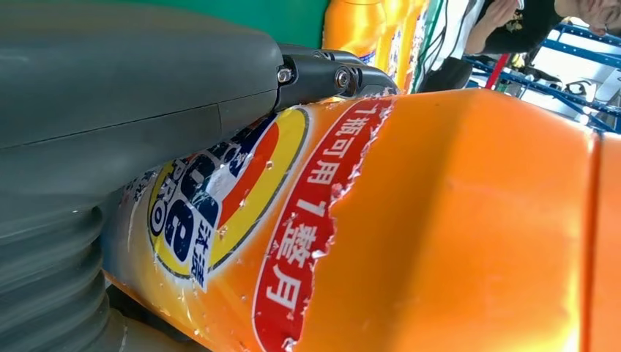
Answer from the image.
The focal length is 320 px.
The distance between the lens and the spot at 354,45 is 375 millimeters.
